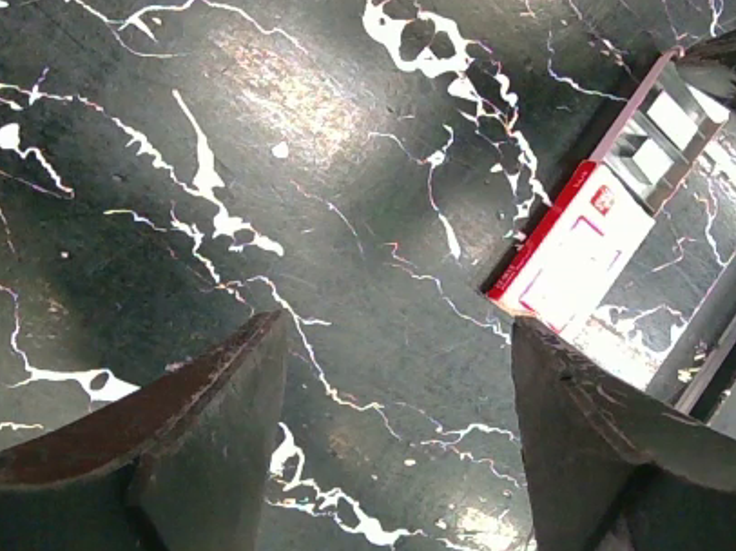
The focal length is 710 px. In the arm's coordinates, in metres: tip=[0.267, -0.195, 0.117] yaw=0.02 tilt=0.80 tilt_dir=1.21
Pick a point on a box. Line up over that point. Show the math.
Box: pixel (575, 254)
Where the gripper would land: (288, 256)
Offset right in the picture ≈ 0.111 m
Offset up in the picture ≈ -0.002 m
Picture right, in the arm's axes = (cos(yaw), sin(yaw)) = (cos(0.02), sin(0.02)) = (1.000, 0.020)
Picture up, in the arm's axes = (-sin(yaw), cos(yaw)) = (-0.020, 1.000)
Move = offset right * picture right + offset up * picture up = 0.111 * (1.000, 0.020) + (-0.002) * (-0.020, 1.000) = (0.111, 0.000) m
Goal = tip + move = (0.267, -0.195) + (0.111, 0.000) = (0.378, -0.195) m
Length of the move = sqrt(0.111^2 + 0.000^2) = 0.111 m
Lined up before the move (within 0.02 m)? 0.111 >= 0.02, so no
